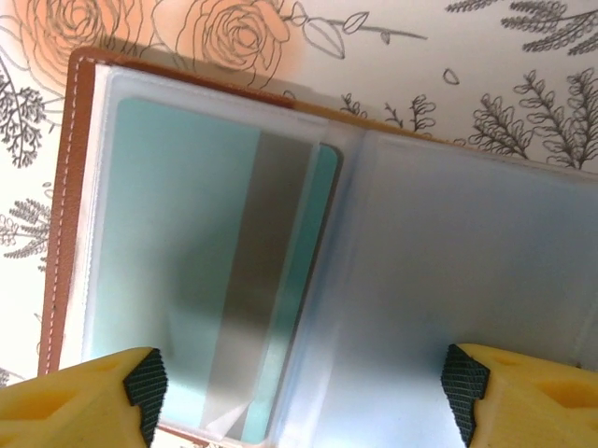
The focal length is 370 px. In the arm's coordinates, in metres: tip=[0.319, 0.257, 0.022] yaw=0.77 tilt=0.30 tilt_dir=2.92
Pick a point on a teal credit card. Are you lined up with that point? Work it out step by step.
Teal credit card: at (177, 215)
Going straight down, the gripper lands at: (308, 353)
Offset right in the image ≈ -0.032 m
Offset up in the image ≈ 0.039 m
Image right, in the arm's axes = (cos(yaw), sin(yaw)) = (cos(0.77), sin(0.77)) = (0.718, 0.696)
Image up, in the arm's axes = (-sin(yaw), cos(yaw)) = (-0.696, 0.718)
Move = offset right × image right + offset up × image up = -0.032 × (0.718, 0.696) + 0.039 × (-0.696, 0.718) = (-0.050, 0.006) m
Target = tip + move = (0.319, 0.257) + (-0.050, 0.006) = (0.269, 0.263) m
Length of the move = √((-0.050)² + 0.006²) = 0.050 m
Lined up (within 0.02 m)? 0.050 ≥ 0.02, so no
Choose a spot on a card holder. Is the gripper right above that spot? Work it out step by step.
Card holder: at (65, 215)
Going straight down, the gripper lands at: (308, 353)
Offset right in the image ≈ -0.071 m
Offset up in the image ≈ 0.037 m
Image right, in the arm's axes = (cos(yaw), sin(yaw)) = (cos(0.77), sin(0.77)) = (0.718, 0.696)
Image up, in the arm's axes = (-sin(yaw), cos(yaw)) = (-0.696, 0.718)
Move = offset right × image right + offset up × image up = -0.071 × (0.718, 0.696) + 0.037 × (-0.696, 0.718) = (-0.077, -0.023) m
Target = tip + move = (0.319, 0.257) + (-0.077, -0.023) = (0.242, 0.234) m
Length of the move = √((-0.077)² + (-0.023)²) = 0.080 m
Lined up (within 0.02 m)? 0.080 ≥ 0.02, so no
